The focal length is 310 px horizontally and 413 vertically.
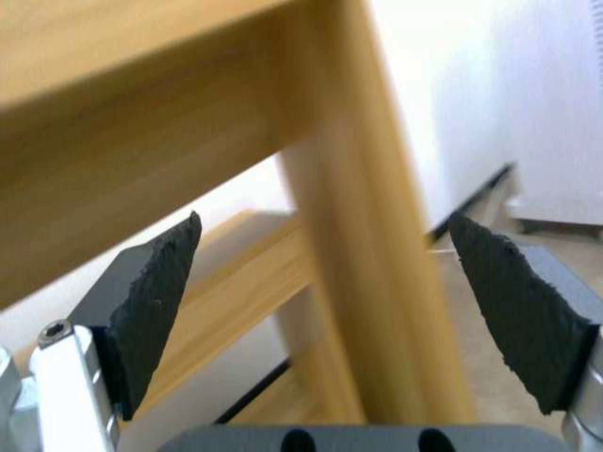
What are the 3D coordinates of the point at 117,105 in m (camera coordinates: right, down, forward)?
(-0.226, -0.104, 0.373)

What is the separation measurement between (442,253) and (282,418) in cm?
86.3

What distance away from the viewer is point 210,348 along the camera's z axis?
44.1 centimetres

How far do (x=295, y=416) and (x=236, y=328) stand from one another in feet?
1.255

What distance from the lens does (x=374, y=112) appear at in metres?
0.366

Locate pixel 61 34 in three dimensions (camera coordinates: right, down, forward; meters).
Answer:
(-0.184, -0.105, 0.232)

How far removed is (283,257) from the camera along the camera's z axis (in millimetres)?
495

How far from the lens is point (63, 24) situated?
0.233m

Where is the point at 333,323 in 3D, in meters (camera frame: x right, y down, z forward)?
(0.058, 0.146, 0.563)

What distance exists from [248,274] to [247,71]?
23.0cm

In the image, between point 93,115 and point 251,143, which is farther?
point 251,143

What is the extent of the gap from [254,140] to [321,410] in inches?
18.57

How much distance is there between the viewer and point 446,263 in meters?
1.200

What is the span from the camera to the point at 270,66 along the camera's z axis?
18.78 inches

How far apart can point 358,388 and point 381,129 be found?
17.43 inches

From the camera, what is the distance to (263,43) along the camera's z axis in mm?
462

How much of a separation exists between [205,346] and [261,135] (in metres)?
0.261

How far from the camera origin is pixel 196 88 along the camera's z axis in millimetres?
422

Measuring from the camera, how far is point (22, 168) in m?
0.336
